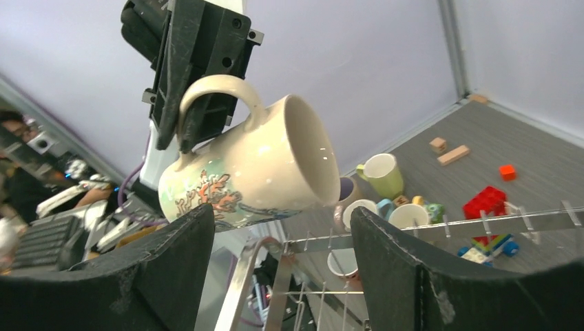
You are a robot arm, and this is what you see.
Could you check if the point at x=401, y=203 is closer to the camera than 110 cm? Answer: Yep.
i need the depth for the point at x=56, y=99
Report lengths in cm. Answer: The camera is 73.3 cm from the point at x=56, y=99.
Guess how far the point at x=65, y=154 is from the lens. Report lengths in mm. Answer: Roughly 781 mm from the viewpoint.
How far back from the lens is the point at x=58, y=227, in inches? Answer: The depth is 30.3 in.
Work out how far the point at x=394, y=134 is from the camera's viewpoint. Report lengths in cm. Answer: That's 101.1 cm.
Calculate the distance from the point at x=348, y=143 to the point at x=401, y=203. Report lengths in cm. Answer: Roughly 30.6 cm.
